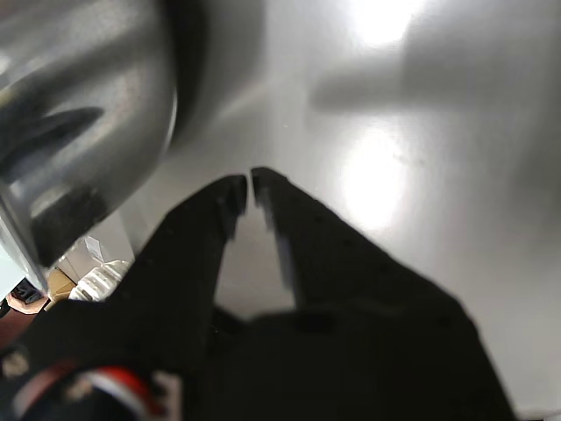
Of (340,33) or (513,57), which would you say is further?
(340,33)

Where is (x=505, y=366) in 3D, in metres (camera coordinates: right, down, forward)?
(0.125, 0.082, 0.154)

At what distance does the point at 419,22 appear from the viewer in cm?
9.2

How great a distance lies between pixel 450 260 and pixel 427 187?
0.119 ft

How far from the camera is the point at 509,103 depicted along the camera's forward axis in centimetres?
9.0

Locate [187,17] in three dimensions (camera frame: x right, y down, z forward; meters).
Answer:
(-0.035, -0.082, 0.137)

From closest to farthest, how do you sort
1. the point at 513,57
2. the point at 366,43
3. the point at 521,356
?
the point at 513,57 < the point at 366,43 < the point at 521,356

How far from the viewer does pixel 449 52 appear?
9.2 cm

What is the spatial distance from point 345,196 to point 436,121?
5.5 centimetres

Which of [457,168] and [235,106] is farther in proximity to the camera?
[235,106]

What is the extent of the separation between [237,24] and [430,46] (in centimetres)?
7.2

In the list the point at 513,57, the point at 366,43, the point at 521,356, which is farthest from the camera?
the point at 521,356

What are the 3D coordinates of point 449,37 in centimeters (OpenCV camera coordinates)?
(5.2, -5.1, 8.9)

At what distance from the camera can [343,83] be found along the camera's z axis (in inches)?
4.79

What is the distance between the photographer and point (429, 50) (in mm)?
96

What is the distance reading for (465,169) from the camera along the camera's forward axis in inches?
4.47

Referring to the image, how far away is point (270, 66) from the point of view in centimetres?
13.3

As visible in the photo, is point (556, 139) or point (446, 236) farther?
point (446, 236)

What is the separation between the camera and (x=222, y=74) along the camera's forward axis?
0.149 meters

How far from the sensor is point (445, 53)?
0.094m

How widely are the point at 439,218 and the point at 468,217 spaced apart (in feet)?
0.040

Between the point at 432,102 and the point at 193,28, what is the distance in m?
0.099

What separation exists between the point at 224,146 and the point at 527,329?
6.72 inches
